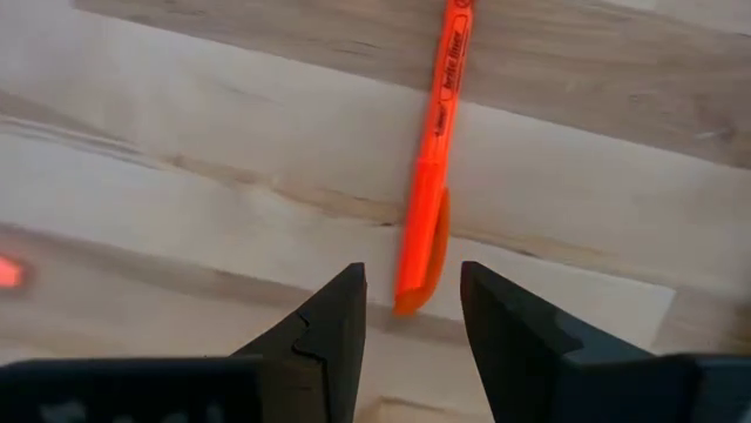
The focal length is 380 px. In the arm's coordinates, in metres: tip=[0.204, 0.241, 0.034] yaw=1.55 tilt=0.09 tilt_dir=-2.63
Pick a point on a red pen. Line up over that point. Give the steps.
Red pen: pixel (428, 165)
Going straight down, the gripper lands at: (414, 231)
Gap right in the image ≈ 0.005 m
Gap up in the image ≈ 0.026 m
Image right, in the arm's axes = (cos(yaw), sin(yaw)) = (cos(1.55), sin(1.55)) = (0.021, 1.000)
Image up, in the arm's axes = (-sin(yaw), cos(yaw)) = (-1.000, 0.021)
Move = gap right × image right + gap up × image up = 0.005 × (0.021, 1.000) + 0.026 × (-1.000, 0.021) = (-0.026, 0.006) m
New position = tip + move = (0.204, 0.241) + (-0.026, 0.006) = (0.178, 0.247) m
Distance to move = √((-0.026)² + 0.006²) = 0.027 m
Lined up already (within 0.02 m)? 0.027 ≥ 0.02, so no
